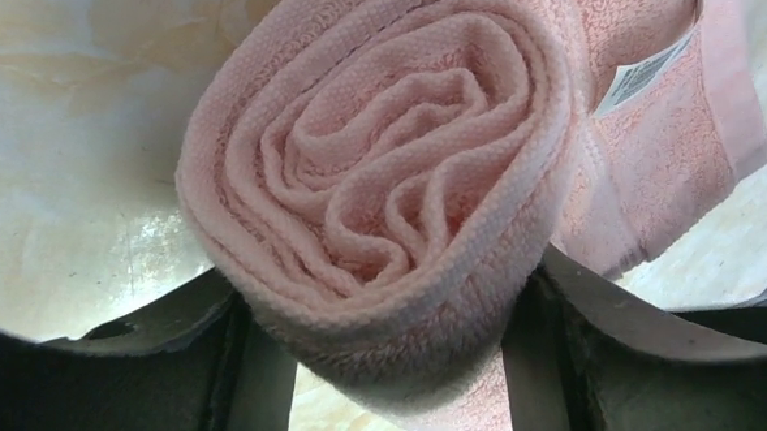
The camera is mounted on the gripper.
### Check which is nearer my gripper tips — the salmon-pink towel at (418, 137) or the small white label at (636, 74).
salmon-pink towel

